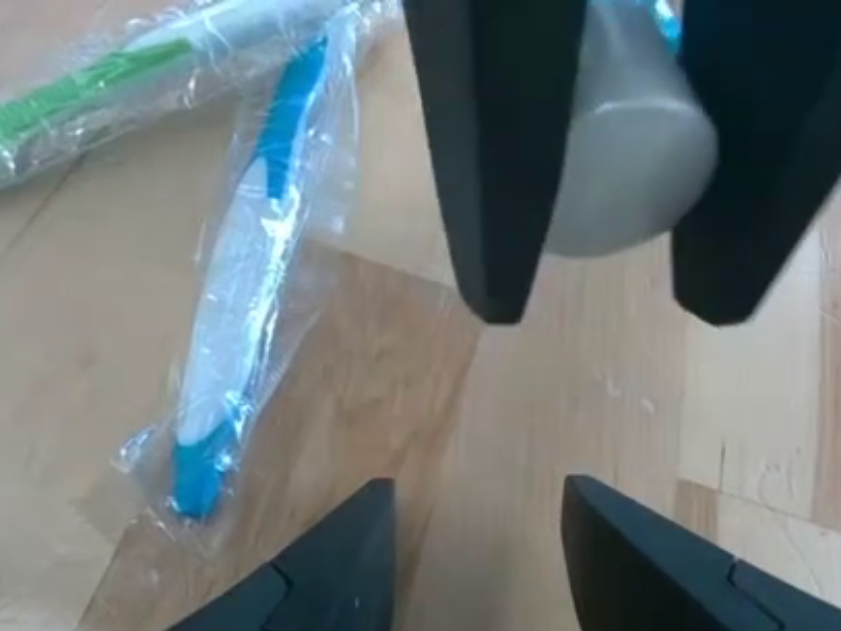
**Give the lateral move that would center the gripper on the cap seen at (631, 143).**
The arm's lateral step to align the jaws with the cap seen at (631, 143) is 0.009 meters to the right.

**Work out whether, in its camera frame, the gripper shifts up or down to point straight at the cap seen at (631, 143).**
In my own camera frame, to point at the cap seen at (631, 143) I have to go up.

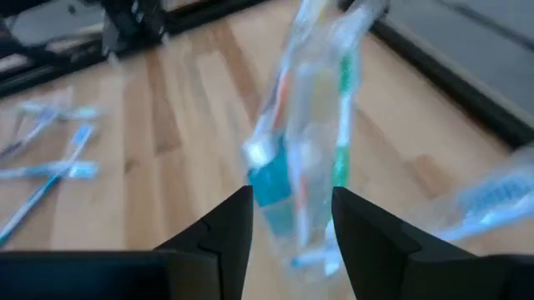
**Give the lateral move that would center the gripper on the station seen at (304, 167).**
The arm's lateral step to align the jaws with the station seen at (304, 167) is 0.016 meters to the right.

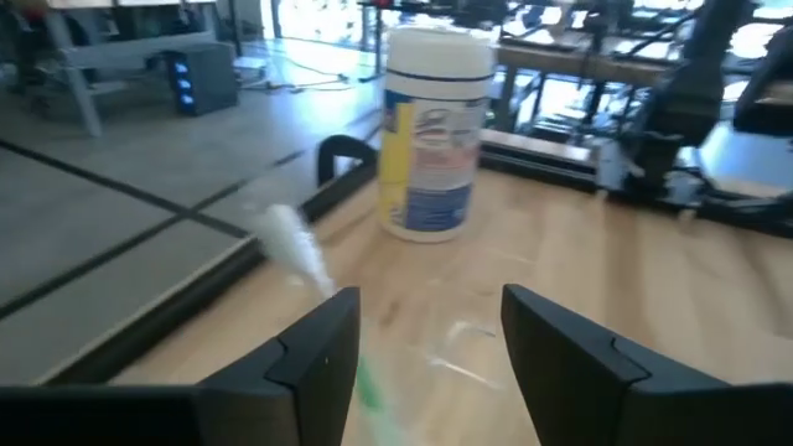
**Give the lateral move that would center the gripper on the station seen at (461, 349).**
The arm's lateral step to align the jaws with the station seen at (461, 349) is 0.041 meters to the right.

